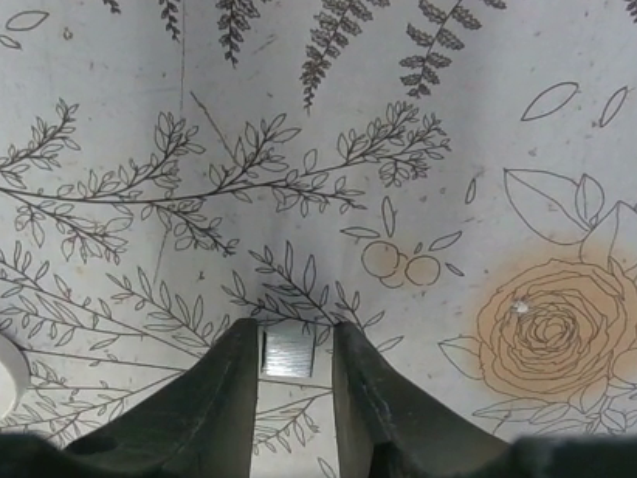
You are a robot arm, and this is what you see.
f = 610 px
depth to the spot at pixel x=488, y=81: 5in
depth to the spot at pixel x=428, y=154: 5in
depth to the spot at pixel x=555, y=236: 6in
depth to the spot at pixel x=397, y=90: 5in
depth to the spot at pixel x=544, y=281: 6in
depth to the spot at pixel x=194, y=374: 4in
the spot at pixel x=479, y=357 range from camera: 6in
